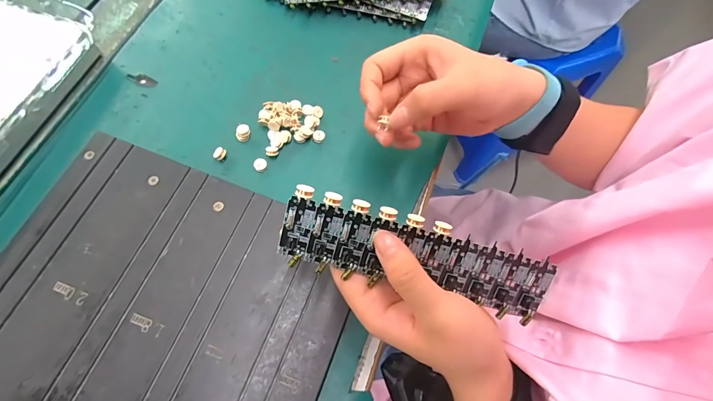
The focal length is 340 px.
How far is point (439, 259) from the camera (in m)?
0.19
